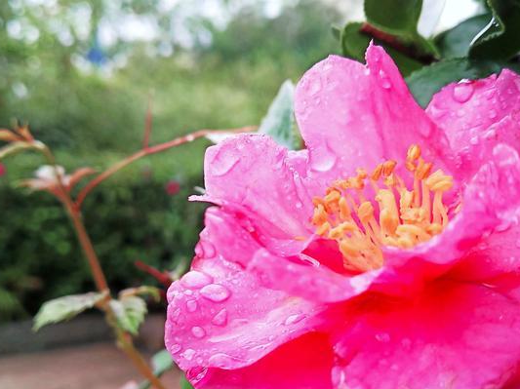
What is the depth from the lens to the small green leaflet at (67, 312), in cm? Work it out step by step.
Edge pixels: (33, 320), (103, 293)
True size across the view: about 2.5 cm
Apparent size = sqrt((103 - 33)^2 + (320 - 293)^2) = 75 px
Focal length: about 800 px
Distance = focal length * true size / apparent size = 800 * 2.5 / 75 = 26.7 cm
